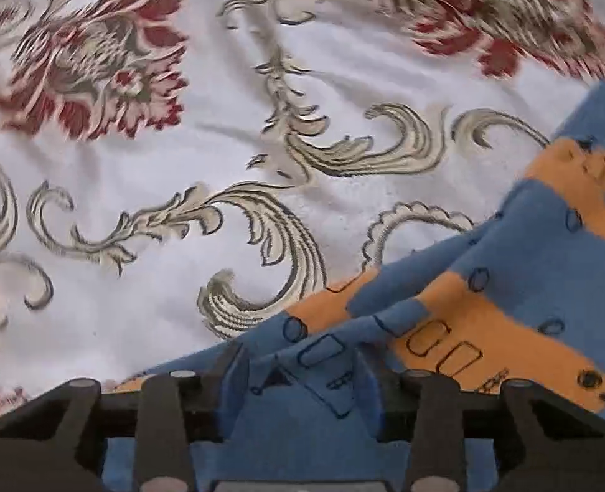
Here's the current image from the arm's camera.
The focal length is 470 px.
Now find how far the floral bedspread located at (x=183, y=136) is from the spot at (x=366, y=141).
~11.0 cm
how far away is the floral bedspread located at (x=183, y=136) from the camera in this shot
~26.3 cm
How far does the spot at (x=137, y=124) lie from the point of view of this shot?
~26.8 cm
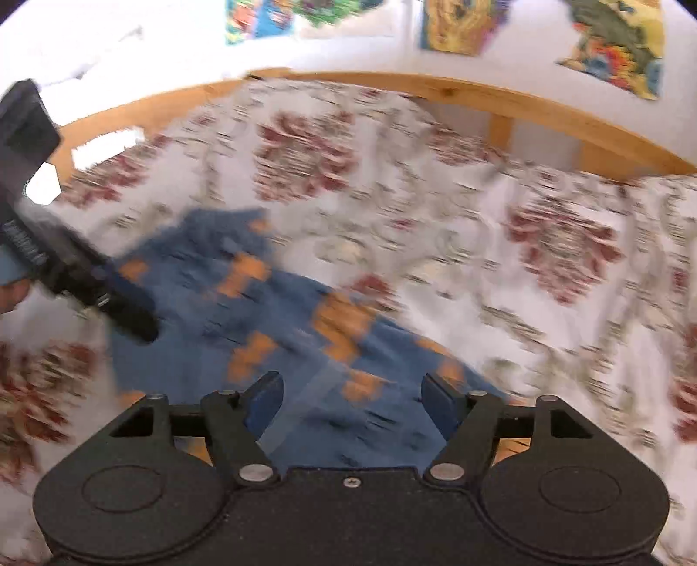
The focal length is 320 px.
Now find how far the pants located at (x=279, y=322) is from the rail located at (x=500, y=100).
~55.9 cm
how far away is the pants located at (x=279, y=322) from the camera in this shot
~26.7 cm
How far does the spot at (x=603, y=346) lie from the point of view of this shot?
~24.6 cm
